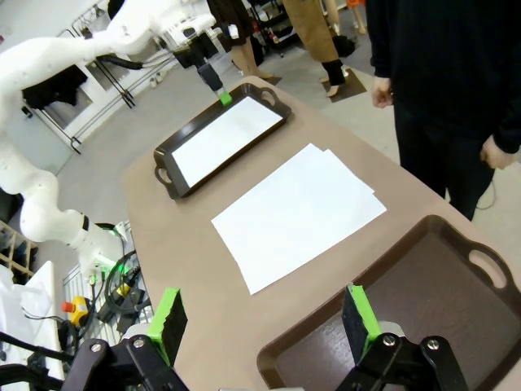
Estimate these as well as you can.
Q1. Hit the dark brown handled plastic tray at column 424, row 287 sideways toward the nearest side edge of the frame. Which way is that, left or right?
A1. right

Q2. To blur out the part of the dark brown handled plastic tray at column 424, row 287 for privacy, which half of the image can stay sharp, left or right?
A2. left

